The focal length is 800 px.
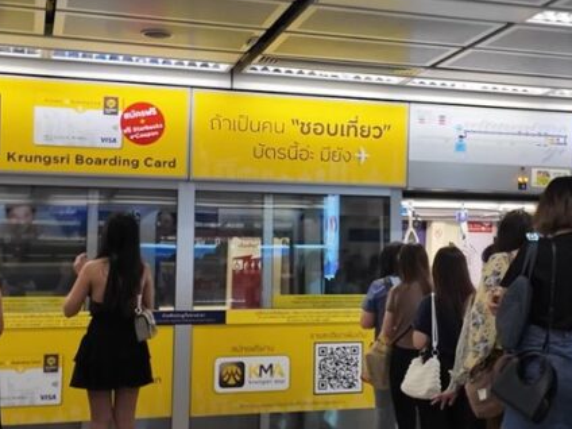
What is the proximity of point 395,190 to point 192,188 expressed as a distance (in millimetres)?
1678

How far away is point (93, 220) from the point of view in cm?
593

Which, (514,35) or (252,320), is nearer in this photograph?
(514,35)

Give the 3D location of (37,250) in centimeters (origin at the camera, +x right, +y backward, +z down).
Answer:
(-182, -577, 26)

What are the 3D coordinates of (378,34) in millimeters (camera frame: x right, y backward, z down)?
(563, -4915, -1103)

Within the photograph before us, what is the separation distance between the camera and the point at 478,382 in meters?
3.44

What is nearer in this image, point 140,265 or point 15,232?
point 140,265

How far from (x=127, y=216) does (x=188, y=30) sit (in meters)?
1.24

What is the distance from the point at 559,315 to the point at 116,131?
3610 mm

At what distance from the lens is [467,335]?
11.4 feet

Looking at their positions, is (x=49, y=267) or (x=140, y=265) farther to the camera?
(x=49, y=267)

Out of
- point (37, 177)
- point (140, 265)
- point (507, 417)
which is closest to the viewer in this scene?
point (507, 417)

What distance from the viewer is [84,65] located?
227 inches

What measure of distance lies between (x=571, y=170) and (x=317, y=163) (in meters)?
2.32

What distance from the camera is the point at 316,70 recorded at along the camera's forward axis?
590 centimetres

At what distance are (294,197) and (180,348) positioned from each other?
58.8 inches

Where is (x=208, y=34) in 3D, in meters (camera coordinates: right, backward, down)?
(-0.48, -4.95, -1.12)

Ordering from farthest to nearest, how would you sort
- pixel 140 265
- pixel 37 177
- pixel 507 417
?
1. pixel 37 177
2. pixel 140 265
3. pixel 507 417

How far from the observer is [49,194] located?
5.81 m

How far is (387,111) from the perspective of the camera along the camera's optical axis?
21.1 ft

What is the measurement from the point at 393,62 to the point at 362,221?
139 cm

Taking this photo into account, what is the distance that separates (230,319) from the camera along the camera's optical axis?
6.00m

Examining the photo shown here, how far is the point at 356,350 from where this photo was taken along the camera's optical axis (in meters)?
6.29
